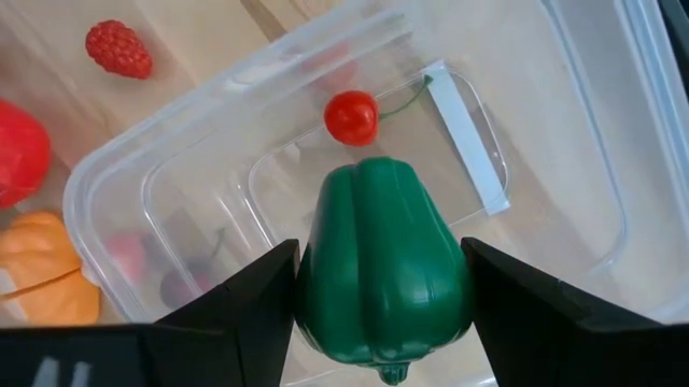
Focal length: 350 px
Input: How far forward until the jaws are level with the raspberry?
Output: 8.0 centimetres
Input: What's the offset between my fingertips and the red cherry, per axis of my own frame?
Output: left 1.0 centimetres; up 3.3 centimetres; forward 6.3 centimetres
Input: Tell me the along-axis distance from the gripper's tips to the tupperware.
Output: 8.0 centimetres
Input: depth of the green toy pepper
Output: 7.9 centimetres
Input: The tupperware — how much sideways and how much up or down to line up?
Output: right 9.8 centimetres; up 0.8 centimetres
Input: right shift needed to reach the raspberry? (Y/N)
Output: N
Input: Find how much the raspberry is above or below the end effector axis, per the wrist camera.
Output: up 6.2 centimetres
